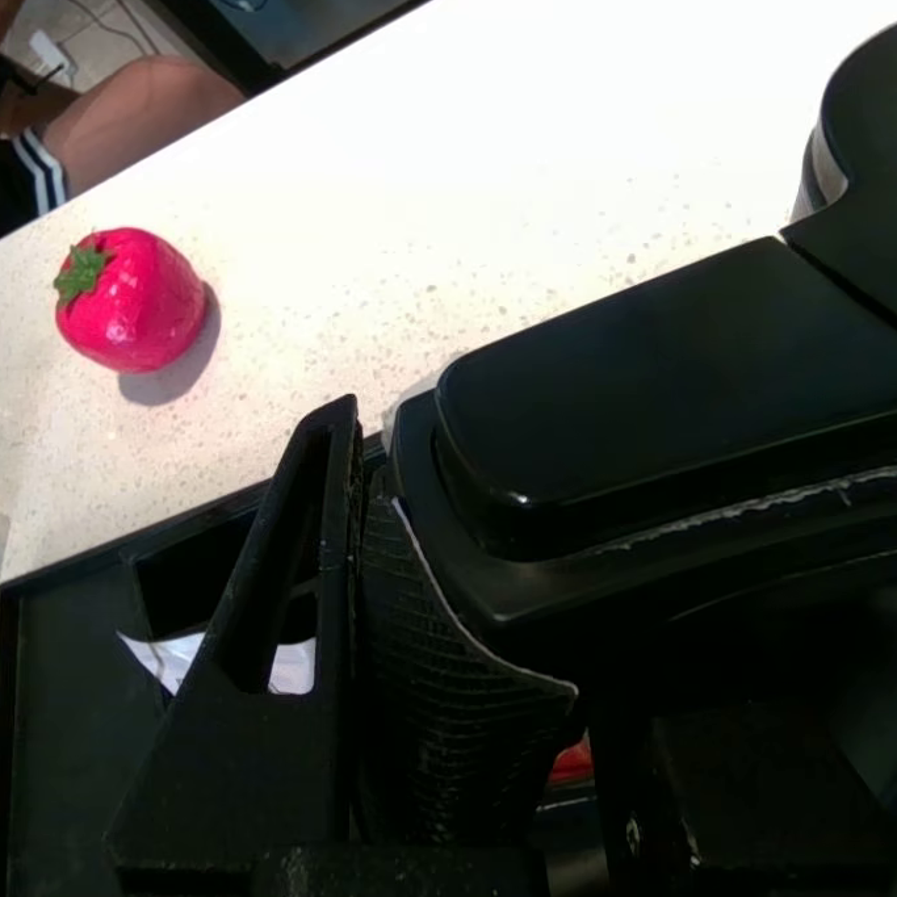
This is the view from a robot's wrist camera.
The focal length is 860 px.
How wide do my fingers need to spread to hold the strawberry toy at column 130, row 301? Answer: 0.081 metres
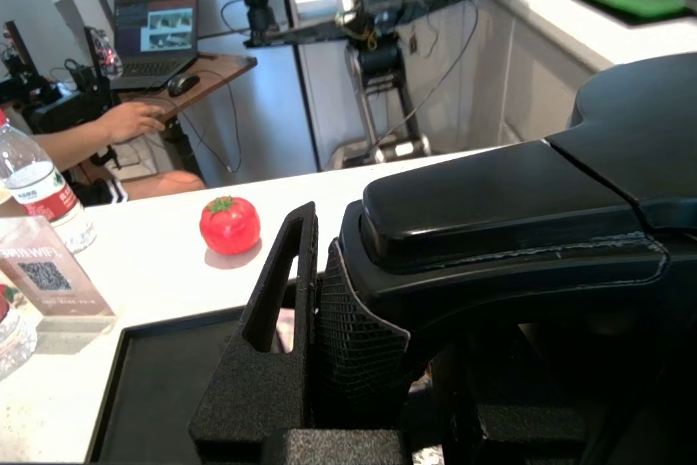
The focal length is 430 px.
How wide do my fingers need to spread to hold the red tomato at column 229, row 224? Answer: 0.074 metres
